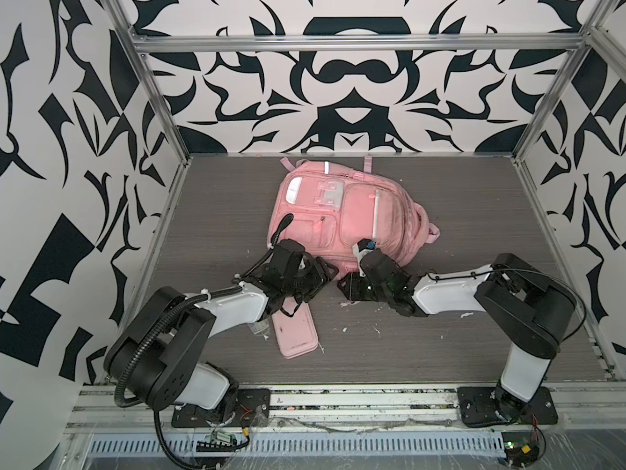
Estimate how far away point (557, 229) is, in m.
1.099
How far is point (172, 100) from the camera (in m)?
1.127
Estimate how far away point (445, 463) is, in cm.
69.8
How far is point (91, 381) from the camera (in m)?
0.814
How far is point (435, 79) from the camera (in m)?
1.072
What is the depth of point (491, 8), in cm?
92.9
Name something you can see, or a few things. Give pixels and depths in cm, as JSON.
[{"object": "white slotted cable duct", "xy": [433, 443], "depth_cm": 71.8}]
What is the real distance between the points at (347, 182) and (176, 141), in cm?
60.2
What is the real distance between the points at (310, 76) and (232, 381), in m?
0.815
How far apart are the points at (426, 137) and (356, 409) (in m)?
0.857
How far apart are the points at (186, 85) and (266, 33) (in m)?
0.313
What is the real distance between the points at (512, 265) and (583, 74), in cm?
79.1
